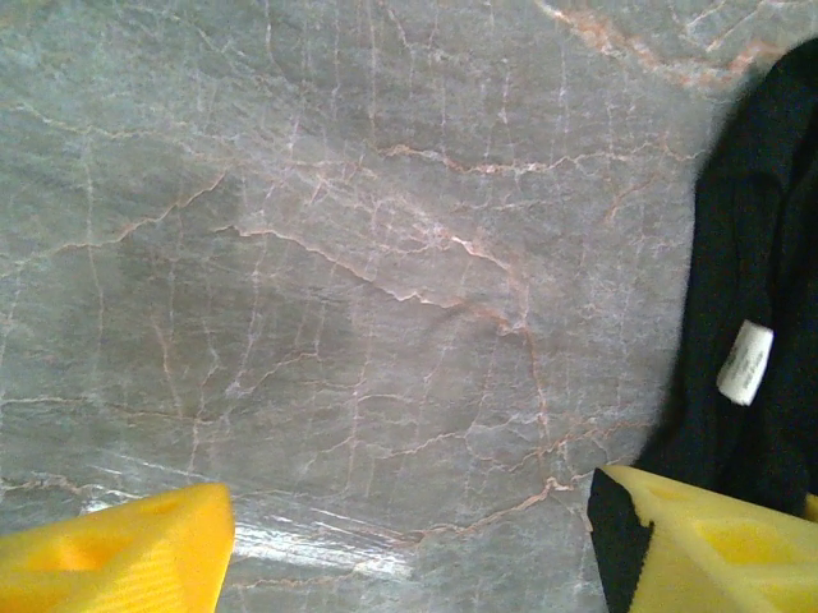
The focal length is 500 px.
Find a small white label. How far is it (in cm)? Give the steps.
Pixel: (745, 362)
Endpoints: (730, 399), (761, 326)
Size in pixels = sqrt((761 - 730)^2 + (399 - 326)^2) = 79 px
Physical size ≈ 3.3 cm
Depth = focal length * physical size / size in pixels = 500 * 3.3 / 79 = 20.9 cm
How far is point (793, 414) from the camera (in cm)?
21.6
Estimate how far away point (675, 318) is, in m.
0.205
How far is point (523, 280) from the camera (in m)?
0.171
